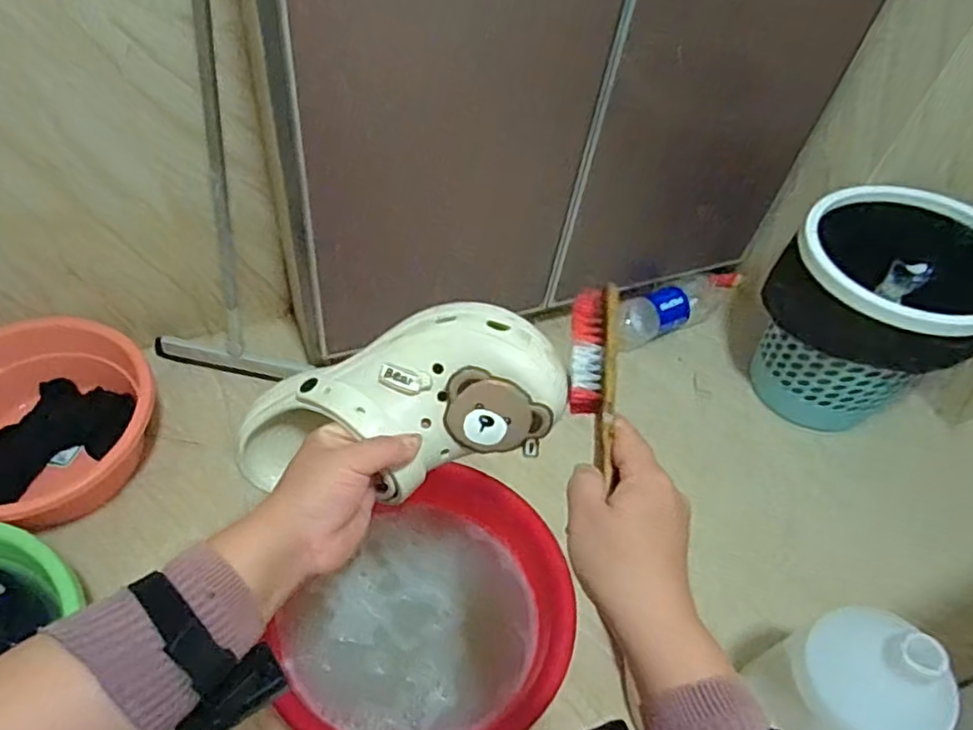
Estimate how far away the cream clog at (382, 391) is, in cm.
47.7
